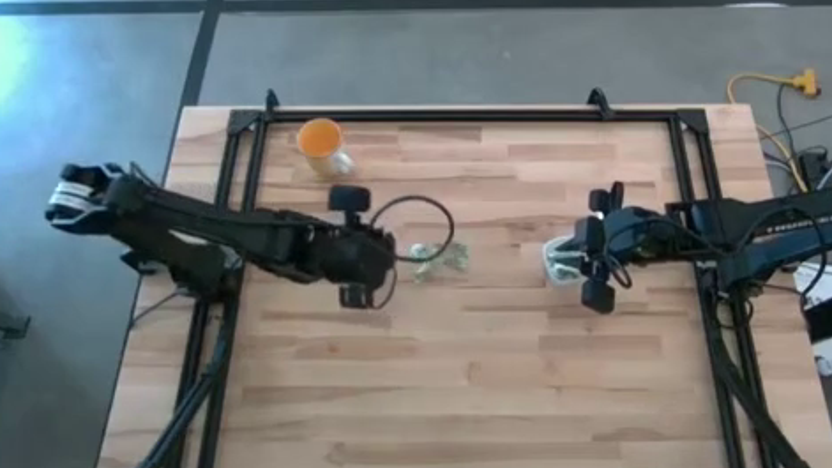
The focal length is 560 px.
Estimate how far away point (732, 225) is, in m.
0.731
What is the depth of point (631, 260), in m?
0.817
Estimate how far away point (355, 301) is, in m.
0.850
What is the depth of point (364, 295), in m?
0.846
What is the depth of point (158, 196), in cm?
66.8
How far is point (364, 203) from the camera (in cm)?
83.7
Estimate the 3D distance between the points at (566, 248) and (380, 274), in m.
0.330
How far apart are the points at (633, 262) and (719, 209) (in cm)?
14.2
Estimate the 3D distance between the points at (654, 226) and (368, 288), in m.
0.418
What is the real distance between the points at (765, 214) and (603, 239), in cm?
21.0
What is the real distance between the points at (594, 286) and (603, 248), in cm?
6.2
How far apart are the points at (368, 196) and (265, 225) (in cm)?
18.5
